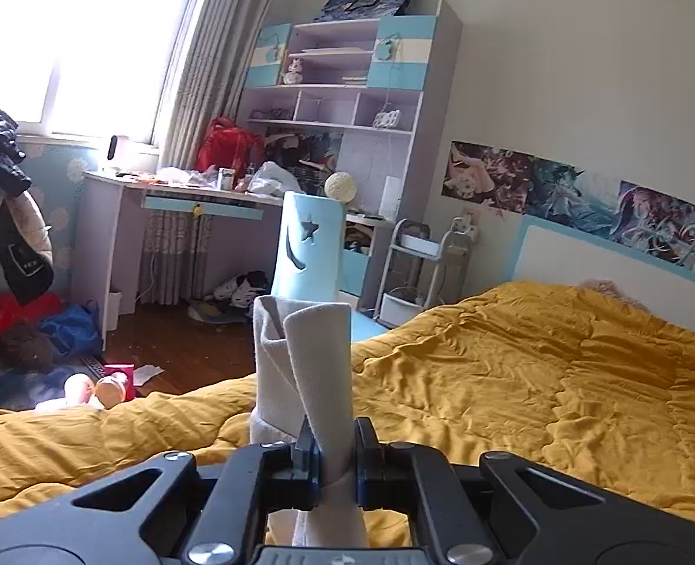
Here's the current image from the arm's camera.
<question>how far away is the headboard at x=634, y=277 from the camera in this shot
Give it in feet.</question>
<answer>5.0 ft.</answer>
<question>What's the z-distance of the floor at x=187, y=349 from the camera, in feet?</question>
<answer>6.2 ft.</answer>
<question>What depth would a depth sensor at the camera report for the cluttered desk at x=175, y=194, in feet?</question>
<answer>5.9 ft.</answer>
<question>Between the blue chair at x=310, y=253 and the floor at x=187, y=349, what's the distance, in feet?</question>
<answer>3.5 ft.</answer>
<question>What is the distance between the camera and the quilt at x=545, y=376, in feet?</question>
<answer>3.4 ft.</answer>
<question>Please determine how far apart the cluttered desk at x=175, y=194 and the headboard at x=634, y=277 are. Give it in feet.</question>
<answer>6.4 ft.</answer>
<question>Along the optical axis, what's the offset from the blue chair at x=310, y=253 to point x=601, y=224, in feet?</question>
<answer>1.6 ft.</answer>
